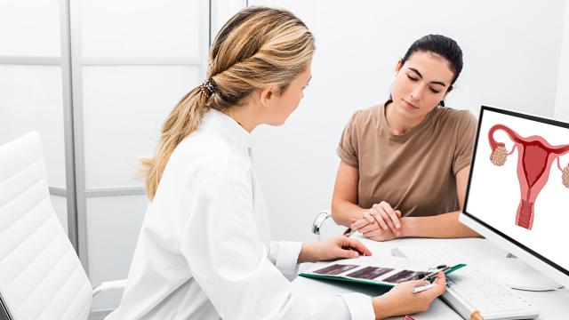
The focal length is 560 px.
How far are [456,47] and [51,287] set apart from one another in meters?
1.36

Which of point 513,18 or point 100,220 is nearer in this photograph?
point 513,18

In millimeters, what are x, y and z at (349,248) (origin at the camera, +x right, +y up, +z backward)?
(180, -244, -1533)

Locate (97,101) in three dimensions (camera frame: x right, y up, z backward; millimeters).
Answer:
(-903, 281, -2680)

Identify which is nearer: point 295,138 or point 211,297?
point 211,297

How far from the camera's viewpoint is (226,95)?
1.18m

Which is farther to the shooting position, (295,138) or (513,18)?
(295,138)

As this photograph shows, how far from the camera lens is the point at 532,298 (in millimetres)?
1283

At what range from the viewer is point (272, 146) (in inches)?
110

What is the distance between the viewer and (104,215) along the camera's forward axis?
9.06 feet

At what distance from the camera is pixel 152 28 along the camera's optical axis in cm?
266

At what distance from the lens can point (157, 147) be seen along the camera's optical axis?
1229 mm

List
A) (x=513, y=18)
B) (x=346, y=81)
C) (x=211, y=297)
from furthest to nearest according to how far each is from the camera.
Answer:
(x=346, y=81)
(x=513, y=18)
(x=211, y=297)

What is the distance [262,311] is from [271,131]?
1.83 metres

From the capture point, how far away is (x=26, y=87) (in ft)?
8.68

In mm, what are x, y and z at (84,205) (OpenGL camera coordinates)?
(-984, -225, -2725)

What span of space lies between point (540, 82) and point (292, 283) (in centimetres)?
150

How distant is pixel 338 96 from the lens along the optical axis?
270cm

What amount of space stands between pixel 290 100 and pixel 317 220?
32.7 inches

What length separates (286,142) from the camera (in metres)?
2.79

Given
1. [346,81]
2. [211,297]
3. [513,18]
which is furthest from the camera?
[346,81]

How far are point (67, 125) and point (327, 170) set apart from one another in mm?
1278

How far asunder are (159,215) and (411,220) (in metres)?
0.89
